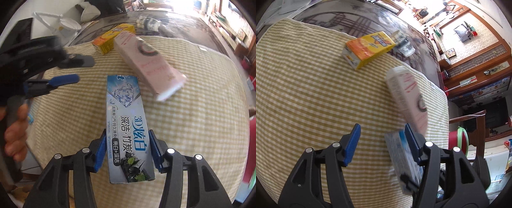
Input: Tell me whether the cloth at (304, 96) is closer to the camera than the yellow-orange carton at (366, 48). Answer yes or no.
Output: yes
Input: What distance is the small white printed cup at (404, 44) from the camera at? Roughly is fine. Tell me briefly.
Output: About 11in.
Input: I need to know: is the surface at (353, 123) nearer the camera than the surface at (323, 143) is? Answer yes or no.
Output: no
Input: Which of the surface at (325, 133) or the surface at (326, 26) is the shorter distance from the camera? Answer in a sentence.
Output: The surface at (325, 133) is nearer.
